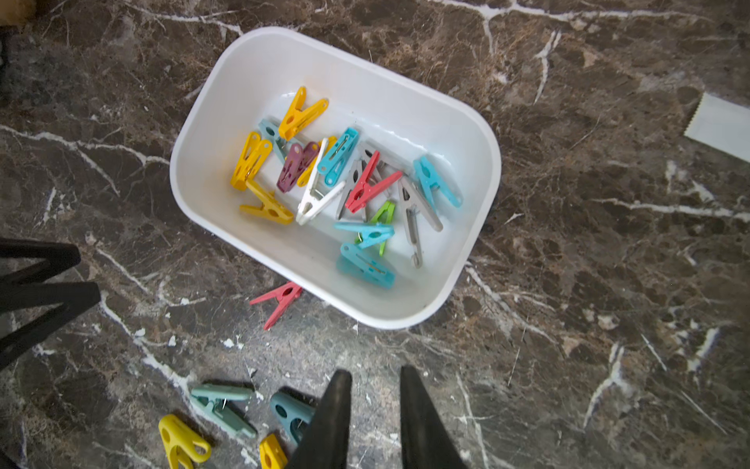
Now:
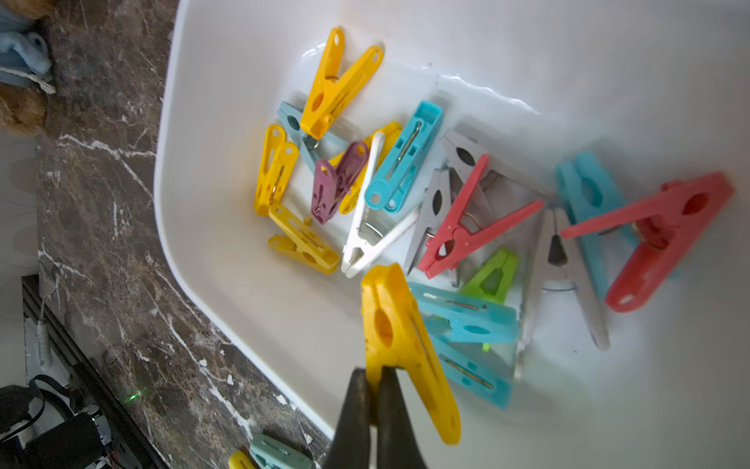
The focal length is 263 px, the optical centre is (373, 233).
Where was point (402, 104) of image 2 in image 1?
[336, 129]
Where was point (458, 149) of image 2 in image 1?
[366, 150]
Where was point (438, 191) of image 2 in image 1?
[356, 170]
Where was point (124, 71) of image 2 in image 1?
[106, 83]
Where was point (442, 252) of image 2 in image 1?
[357, 196]
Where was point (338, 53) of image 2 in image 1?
[302, 99]
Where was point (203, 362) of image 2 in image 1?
[140, 332]
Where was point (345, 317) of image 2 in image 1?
[296, 251]
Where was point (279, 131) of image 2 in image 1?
[257, 136]
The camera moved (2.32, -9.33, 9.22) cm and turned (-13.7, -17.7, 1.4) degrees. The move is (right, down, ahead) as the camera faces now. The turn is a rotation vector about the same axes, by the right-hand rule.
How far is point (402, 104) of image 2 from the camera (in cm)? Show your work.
Same point in image 1: (336, 129)
Lens distortion: small, but non-square pixels can throw off triangulation
Depth ≈ 14.2 cm
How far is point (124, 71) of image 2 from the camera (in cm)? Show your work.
Same point in image 1: (106, 83)
Lens distortion: small, but non-square pixels can throw off triangulation
Depth ≈ 25.6 cm
